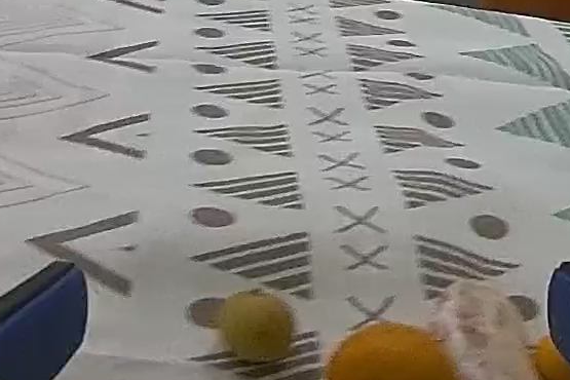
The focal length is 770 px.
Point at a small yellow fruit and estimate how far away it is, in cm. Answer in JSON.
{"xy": [257, 324], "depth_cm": 25.6}
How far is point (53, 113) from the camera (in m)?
0.375
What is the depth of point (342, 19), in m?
0.526
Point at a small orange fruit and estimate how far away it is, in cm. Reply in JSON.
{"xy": [388, 379], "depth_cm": 22.7}
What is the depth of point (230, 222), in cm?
31.5
